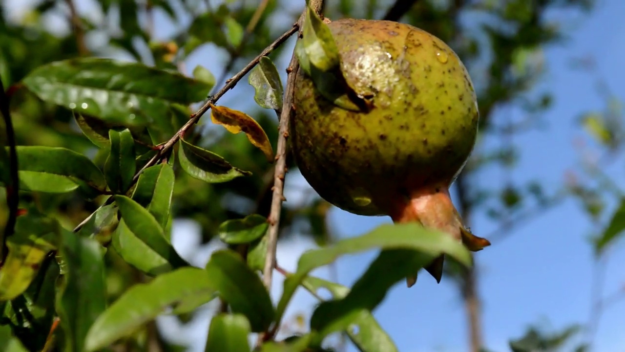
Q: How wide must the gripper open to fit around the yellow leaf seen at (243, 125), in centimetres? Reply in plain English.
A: It measures about 0.9 cm.
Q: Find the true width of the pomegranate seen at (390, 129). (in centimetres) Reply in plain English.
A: Roughly 7.2 cm.
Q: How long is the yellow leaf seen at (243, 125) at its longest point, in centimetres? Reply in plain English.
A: That's around 3.0 cm.
